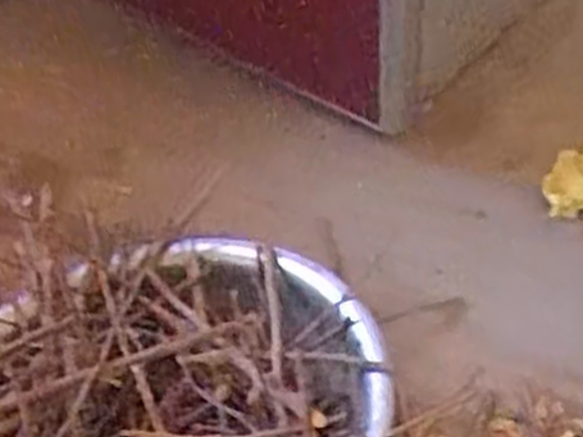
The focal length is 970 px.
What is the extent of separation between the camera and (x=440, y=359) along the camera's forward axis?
3.292 ft

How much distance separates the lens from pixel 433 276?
1.02 meters

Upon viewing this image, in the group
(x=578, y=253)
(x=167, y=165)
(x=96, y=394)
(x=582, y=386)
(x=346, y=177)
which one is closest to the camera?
(x=96, y=394)

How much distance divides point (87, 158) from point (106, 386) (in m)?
0.54

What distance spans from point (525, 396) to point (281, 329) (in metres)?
0.25

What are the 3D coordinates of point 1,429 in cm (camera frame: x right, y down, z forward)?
(-22.5, 16.4, 75.8)

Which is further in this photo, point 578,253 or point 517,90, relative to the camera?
point 517,90

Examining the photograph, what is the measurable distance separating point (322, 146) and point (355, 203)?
0.08 m

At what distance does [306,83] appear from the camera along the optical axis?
113.1 cm

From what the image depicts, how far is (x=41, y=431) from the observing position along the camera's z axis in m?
0.76

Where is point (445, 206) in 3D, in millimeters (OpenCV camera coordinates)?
(172, -13, 1086)

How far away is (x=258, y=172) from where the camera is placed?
121.5 cm

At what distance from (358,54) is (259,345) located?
1.266ft

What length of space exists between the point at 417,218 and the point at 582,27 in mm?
342

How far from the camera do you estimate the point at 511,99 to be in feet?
3.89

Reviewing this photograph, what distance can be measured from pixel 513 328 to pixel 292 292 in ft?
0.96

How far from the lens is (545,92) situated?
3.936ft

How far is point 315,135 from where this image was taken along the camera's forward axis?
1163 mm

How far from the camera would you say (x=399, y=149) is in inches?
44.78

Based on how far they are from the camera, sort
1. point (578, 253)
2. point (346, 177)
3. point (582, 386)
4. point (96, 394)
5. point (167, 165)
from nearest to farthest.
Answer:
point (96, 394) → point (582, 386) → point (578, 253) → point (346, 177) → point (167, 165)

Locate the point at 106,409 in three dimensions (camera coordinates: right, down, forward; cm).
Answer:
(-14.6, 15.2, 77.3)

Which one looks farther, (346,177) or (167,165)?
(167,165)

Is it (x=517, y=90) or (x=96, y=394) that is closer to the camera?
(x=96, y=394)
